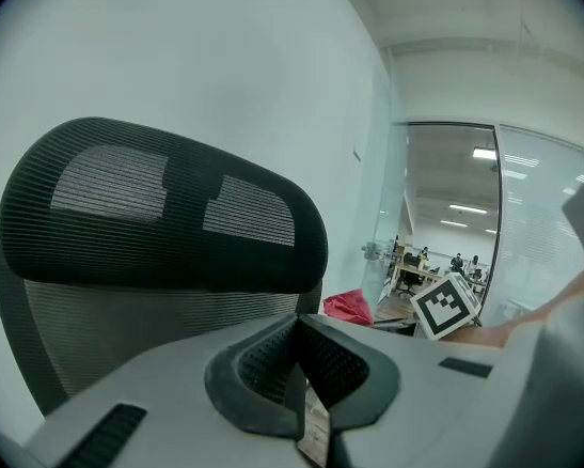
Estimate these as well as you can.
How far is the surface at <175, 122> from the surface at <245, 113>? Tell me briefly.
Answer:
5.7 in
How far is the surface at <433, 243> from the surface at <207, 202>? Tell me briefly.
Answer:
269.3 in
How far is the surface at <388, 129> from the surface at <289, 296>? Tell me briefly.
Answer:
46.2 in
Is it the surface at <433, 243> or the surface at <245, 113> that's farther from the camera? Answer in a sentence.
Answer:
The surface at <433, 243>, it's more distant.
